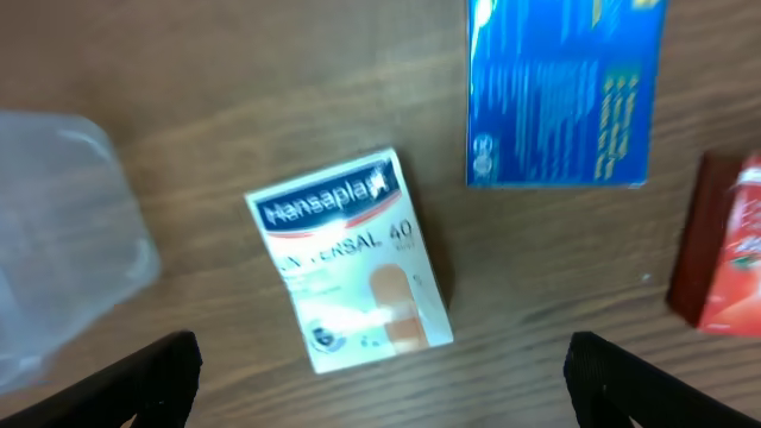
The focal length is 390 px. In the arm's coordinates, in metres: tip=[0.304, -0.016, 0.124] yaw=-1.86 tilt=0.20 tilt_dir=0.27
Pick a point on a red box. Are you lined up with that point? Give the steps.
Red box: pixel (725, 251)
Going straight down, the gripper lands at: (399, 232)
Error right in the picture ≈ 0.151 m
Error up in the picture ≈ -0.004 m
Picture right, in the arm's axes = (cos(yaw), sin(yaw)) = (cos(-1.86), sin(-1.86)) = (-0.285, -0.958)
Picture up, in the arm's axes = (-sin(yaw), cos(yaw)) = (0.958, -0.285)
Move = error right × picture right + error up × picture up = 0.151 × (-0.285, -0.958) + (-0.004) × (0.958, -0.285) = (-0.047, -0.144) m
Target = tip + move = (0.304, -0.016) + (-0.047, -0.144) = (0.257, -0.160) m
Distance to move = √((-0.047)² + (-0.144)²) = 0.151 m
Lined up (within 0.02 m)? 0.151 ≥ 0.02, so no
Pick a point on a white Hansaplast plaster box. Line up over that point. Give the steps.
White Hansaplast plaster box: pixel (351, 255)
Going straight down, the gripper lands at: (399, 232)
Error right in the picture ≈ -0.024 m
Error up in the picture ≈ -0.012 m
Picture right, in the arm's axes = (cos(yaw), sin(yaw)) = (cos(-1.86), sin(-1.86)) = (-0.285, -0.958)
Picture up, in the arm's axes = (-sin(yaw), cos(yaw)) = (0.958, -0.285)
Move = error right × picture right + error up × picture up = -0.024 × (-0.285, -0.958) + (-0.012) × (0.958, -0.285) = (-0.005, 0.026) m
Target = tip + move = (0.304, -0.016) + (-0.005, 0.026) = (0.299, 0.010) m
Distance to move = √((-0.005)² + 0.026²) = 0.026 m
Lined up already (within 0.02 m)? 0.026 ≥ 0.02, so no
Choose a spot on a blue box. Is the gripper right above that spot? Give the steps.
Blue box: pixel (559, 88)
Going straight down, the gripper lands at: (399, 232)
Error right in the picture ≈ 0.071 m
Error up in the picture ≈ 0.068 m
Picture right, in the arm's axes = (cos(yaw), sin(yaw)) = (cos(-1.86), sin(-1.86)) = (-0.285, -0.958)
Picture up, in the arm's axes = (-sin(yaw), cos(yaw)) = (0.958, -0.285)
Move = error right × picture right + error up × picture up = 0.071 × (-0.285, -0.958) + 0.068 × (0.958, -0.285) = (0.045, -0.087) m
Target = tip + move = (0.304, -0.016) + (0.045, -0.087) = (0.349, -0.103) m
Distance to move = √(0.045² + (-0.087)²) = 0.098 m
Lined up (within 0.02 m)? 0.098 ≥ 0.02, so no
